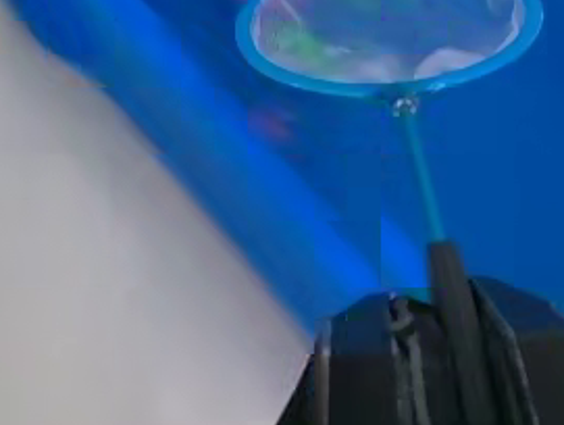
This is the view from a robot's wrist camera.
The distance from the camera to the point at (352, 1) is 7.8 inches.
From the point at (273, 284) to the point at (448, 340) it is 8.0 inches.
The point at (329, 34) lies at roughly 8.2 inches from the camera.
For the point at (558, 376) versus the point at (217, 282), closer to the camera is the point at (558, 376).
Judging by eye, the point at (140, 130) is 12.0 inches from the camera.
